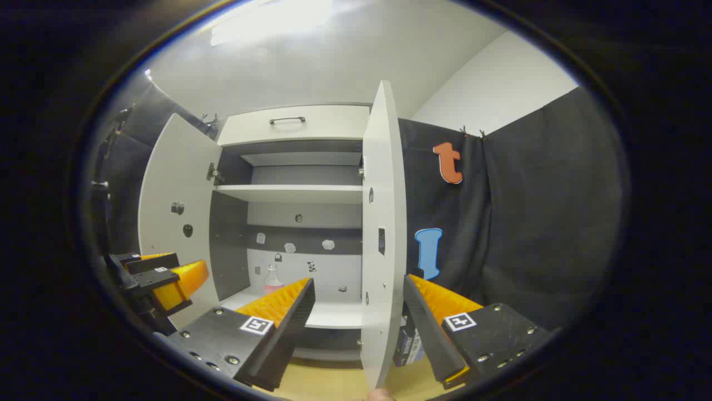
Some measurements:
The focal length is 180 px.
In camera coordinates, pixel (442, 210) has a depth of 816 mm.
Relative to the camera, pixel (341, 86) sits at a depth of 1390 mm.
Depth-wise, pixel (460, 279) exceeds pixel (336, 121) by 296 mm.
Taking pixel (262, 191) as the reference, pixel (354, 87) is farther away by 936 mm.
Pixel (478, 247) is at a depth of 789 mm.
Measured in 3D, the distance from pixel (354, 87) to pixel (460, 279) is 1992 mm.
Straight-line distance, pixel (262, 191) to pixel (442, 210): 792 mm.
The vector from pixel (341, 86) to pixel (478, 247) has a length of 1882 mm.
